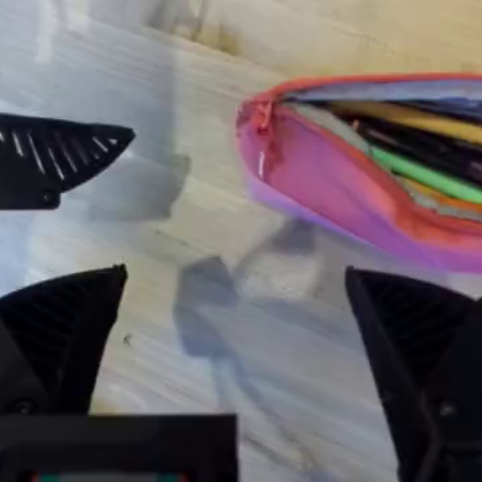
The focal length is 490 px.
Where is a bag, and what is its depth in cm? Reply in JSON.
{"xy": [399, 201], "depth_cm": 26.0}
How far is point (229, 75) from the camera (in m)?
0.35
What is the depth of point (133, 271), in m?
0.36
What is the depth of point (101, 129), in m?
0.25
